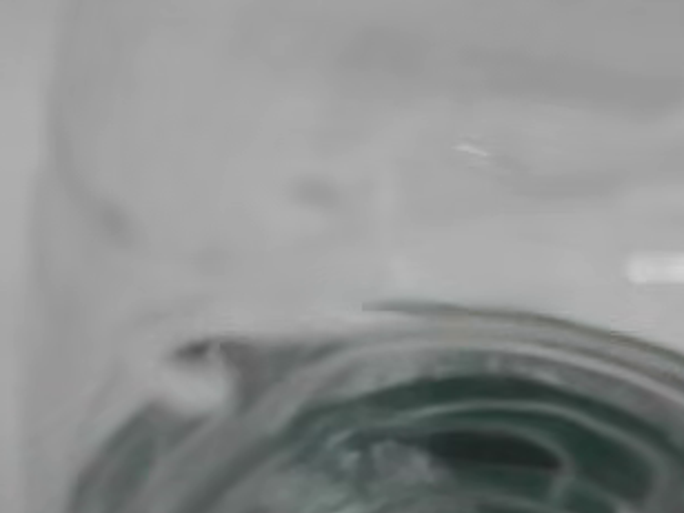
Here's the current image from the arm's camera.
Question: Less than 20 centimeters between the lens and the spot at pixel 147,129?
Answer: no

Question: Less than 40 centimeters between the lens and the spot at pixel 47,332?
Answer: yes

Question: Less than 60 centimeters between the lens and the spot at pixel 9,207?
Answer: yes

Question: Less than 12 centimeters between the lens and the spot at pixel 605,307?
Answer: no

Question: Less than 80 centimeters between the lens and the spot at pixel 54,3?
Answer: yes

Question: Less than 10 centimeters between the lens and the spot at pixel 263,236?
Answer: no

